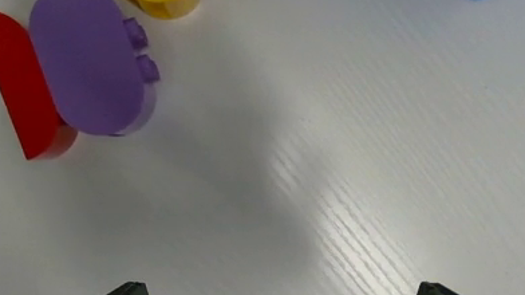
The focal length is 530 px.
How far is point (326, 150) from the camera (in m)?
0.260
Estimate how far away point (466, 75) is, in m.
0.261
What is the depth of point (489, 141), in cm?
26.7
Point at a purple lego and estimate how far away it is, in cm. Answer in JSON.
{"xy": [99, 73], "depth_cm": 21.8}
